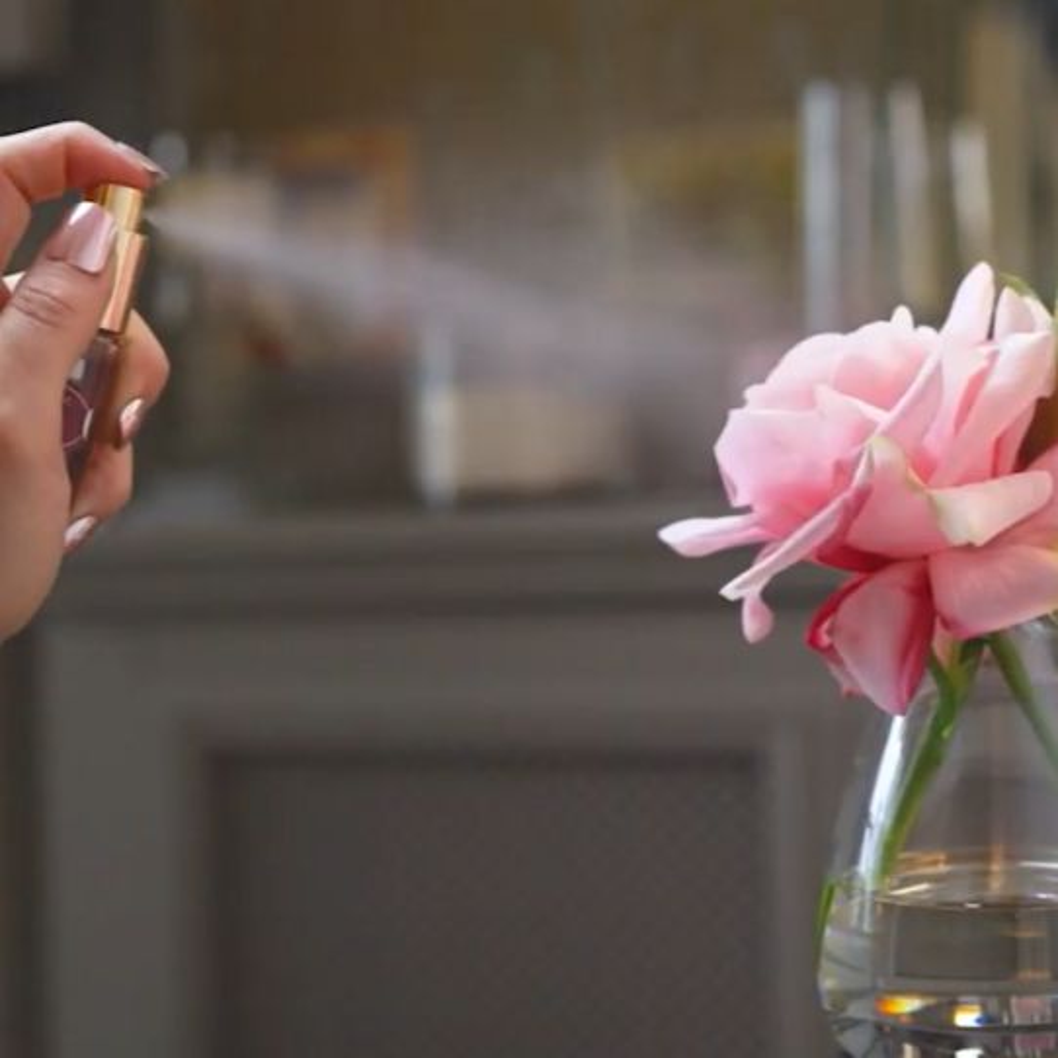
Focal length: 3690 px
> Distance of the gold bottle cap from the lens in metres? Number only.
1.018
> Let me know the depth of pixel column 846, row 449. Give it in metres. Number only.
0.932
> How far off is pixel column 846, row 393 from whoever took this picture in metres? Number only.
0.952
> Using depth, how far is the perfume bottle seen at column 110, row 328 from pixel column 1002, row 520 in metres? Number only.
0.268
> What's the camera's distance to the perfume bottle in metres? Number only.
1.031
